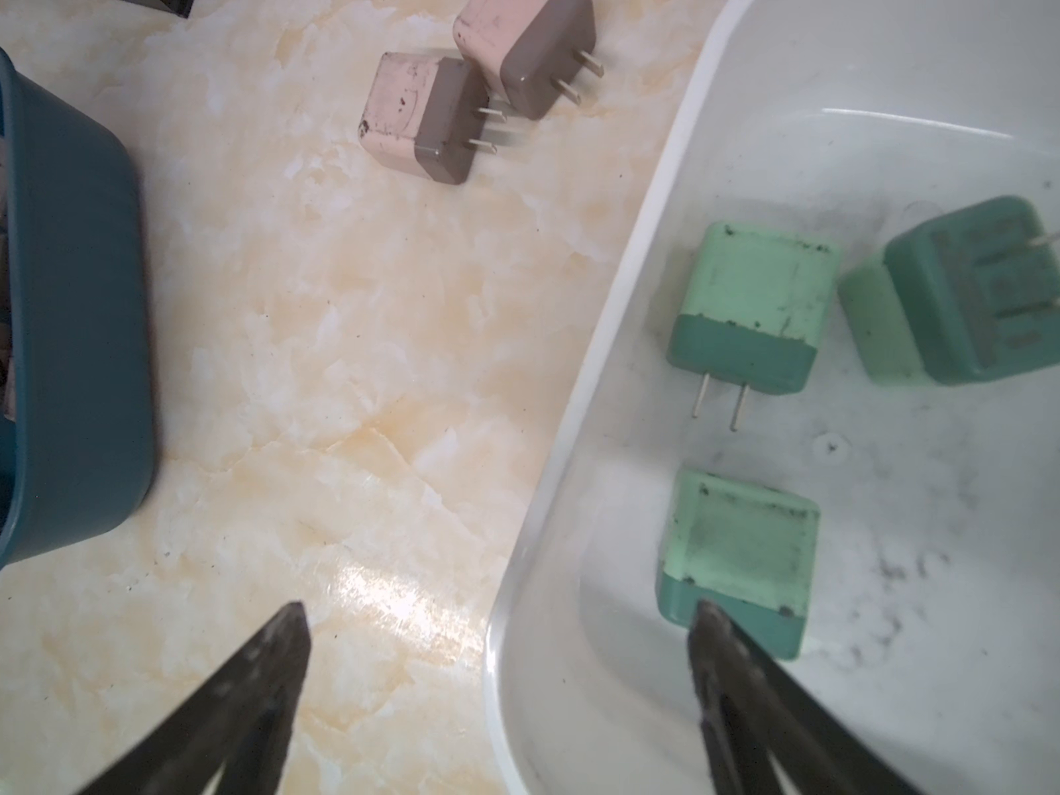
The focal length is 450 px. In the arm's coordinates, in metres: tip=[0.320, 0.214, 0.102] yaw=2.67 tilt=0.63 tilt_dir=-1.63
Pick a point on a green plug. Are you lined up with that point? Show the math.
Green plug: pixel (740, 539)
Going straight down, the gripper lands at: (536, 596)
Error right in the image: about 0.059 m
Error up in the image: about 0.012 m
Image right, in the arm's axes = (cos(yaw), sin(yaw)) = (cos(2.67), sin(2.67)) = (-0.891, 0.454)
Image up, in the arm's axes = (-sin(yaw), cos(yaw)) = (-0.454, -0.891)
Move = error right * image right + error up * image up = 0.059 * (-0.891, 0.454) + 0.012 * (-0.454, -0.891) = (-0.058, 0.016) m
New position = tip + move = (0.320, 0.214) + (-0.058, 0.016) = (0.262, 0.230) m
Length of the move = sqrt((-0.058)^2 + 0.016^2) = 0.060 m
Lined up (within 0.02 m)? 0.060 >= 0.02, so no
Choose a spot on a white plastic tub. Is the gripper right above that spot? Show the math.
White plastic tub: pixel (864, 114)
Going straight down, the gripper lands at: (536, 596)
Error right in the image: about 0.112 m
Error up in the image: about 0.152 m
Image right, in the arm's axes = (cos(yaw), sin(yaw)) = (cos(2.67), sin(2.67)) = (-0.891, 0.454)
Image up, in the arm's axes = (-sin(yaw), cos(yaw)) = (-0.454, -0.891)
Move = error right * image right + error up * image up = 0.112 * (-0.891, 0.454) + 0.152 * (-0.454, -0.891) = (-0.169, -0.085) m
New position = tip + move = (0.320, 0.214) + (-0.169, -0.085) = (0.151, 0.129) m
Length of the move = sqrt((-0.169)^2 + (-0.085)^2) = 0.189 m
Lined up (within 0.02 m)? 0.189 >= 0.02, so no
